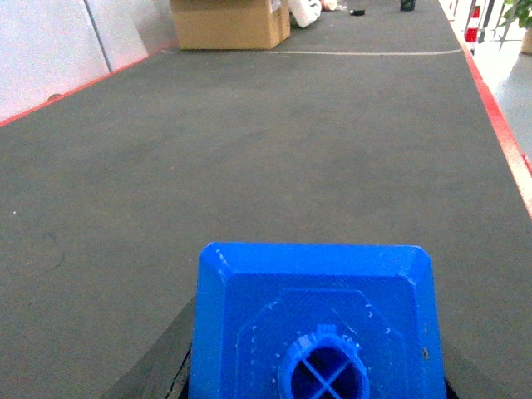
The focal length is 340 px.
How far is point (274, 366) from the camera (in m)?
0.06
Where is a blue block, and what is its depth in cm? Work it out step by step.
Location: (300, 320)
Opposite edges: (195, 320), (436, 320)
Size in pixels = 436 − 195 = 241 px
True size ≈ 4.6 cm
Distance = focal length × true size / size in pixels = 340 × 4.6 / 241 = 6.5 cm
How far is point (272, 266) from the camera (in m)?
0.06
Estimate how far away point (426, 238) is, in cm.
45.6
